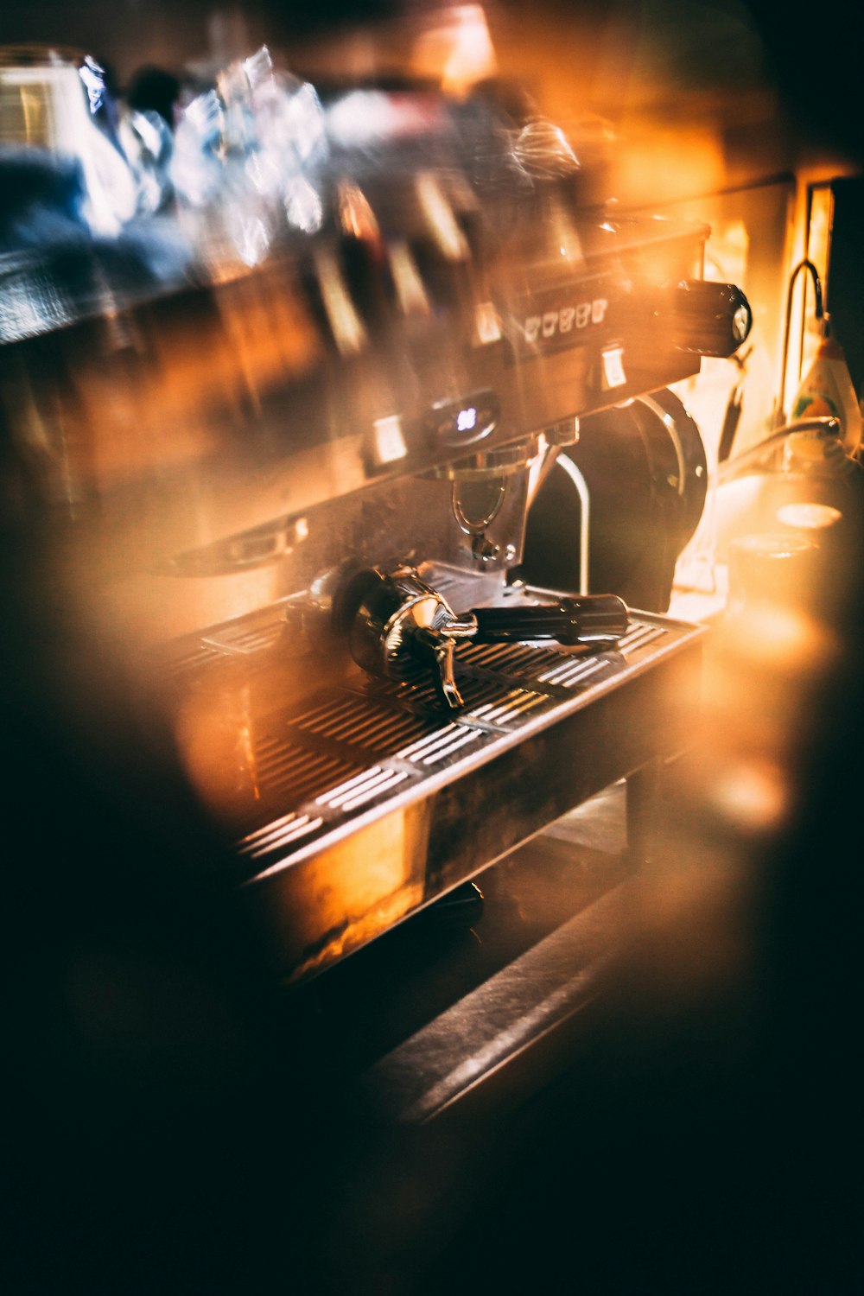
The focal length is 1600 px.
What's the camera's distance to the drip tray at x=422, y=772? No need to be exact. about 1.11 m
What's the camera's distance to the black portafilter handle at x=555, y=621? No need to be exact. about 1.27 m
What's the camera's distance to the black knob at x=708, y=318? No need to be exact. about 1.15 m
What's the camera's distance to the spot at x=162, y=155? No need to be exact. about 0.98 m
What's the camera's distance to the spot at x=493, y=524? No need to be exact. about 1.33 m
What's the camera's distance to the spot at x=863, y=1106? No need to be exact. about 1.15 m
